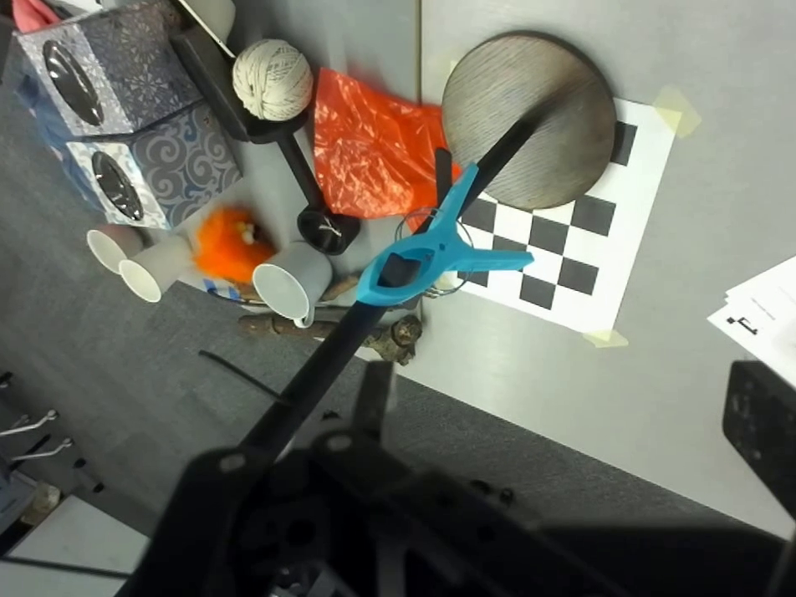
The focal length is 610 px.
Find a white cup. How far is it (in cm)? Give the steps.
Pixel: (293, 277)
Endpoints: (266, 262), (320, 296)
Apparent span = sqrt((320 - 266)^2 + (296 - 262)^2) = 64 px
Physical span: about 8.3 cm
Depth = focal length * physical span / apparent span = 610 * 8.3 / 64 = 79.1 cm
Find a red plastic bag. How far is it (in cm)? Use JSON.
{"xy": [379, 135], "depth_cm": 64.9}
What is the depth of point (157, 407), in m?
3.74
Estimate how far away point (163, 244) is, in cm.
98.4
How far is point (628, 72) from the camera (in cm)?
52.0
